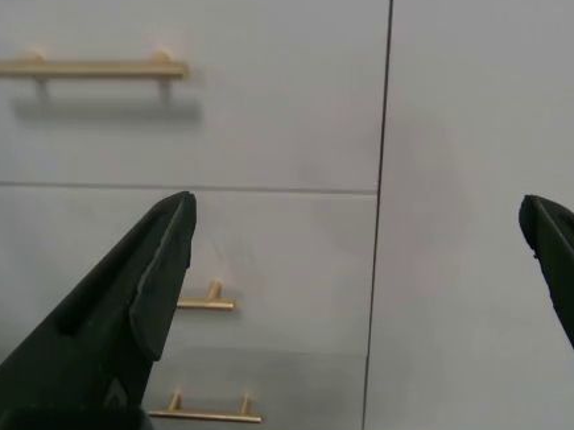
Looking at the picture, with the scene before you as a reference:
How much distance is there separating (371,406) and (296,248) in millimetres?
305

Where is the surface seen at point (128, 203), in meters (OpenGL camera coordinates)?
(-0.134, 0.009, -0.384)

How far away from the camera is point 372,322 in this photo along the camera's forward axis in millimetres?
454

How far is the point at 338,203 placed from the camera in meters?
0.359

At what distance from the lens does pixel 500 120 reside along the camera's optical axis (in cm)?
29.4

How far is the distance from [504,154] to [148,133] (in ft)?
0.882

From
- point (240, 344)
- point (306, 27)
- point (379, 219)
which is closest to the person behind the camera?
point (306, 27)

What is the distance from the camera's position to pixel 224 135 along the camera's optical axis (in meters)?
0.331

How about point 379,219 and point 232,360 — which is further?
point 232,360

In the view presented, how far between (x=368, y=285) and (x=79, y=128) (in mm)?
281

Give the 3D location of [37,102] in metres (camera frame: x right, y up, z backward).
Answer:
(-0.178, 0.081, -0.330)

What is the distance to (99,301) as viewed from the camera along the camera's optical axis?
0.092 metres

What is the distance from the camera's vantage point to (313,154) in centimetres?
33.2

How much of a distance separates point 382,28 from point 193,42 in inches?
4.80

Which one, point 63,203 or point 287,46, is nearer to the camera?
point 287,46

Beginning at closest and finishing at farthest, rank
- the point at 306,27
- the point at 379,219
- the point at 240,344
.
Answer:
1. the point at 306,27
2. the point at 379,219
3. the point at 240,344

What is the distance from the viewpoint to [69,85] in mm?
319

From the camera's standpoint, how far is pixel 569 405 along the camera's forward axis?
0.532 m

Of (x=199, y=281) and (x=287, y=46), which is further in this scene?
(x=199, y=281)

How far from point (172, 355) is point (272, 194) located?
0.927 ft

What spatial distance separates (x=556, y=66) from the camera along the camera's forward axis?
26.4cm

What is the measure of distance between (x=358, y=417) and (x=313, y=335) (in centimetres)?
20.1

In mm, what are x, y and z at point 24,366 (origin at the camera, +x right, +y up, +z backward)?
(-43, -25, -75)
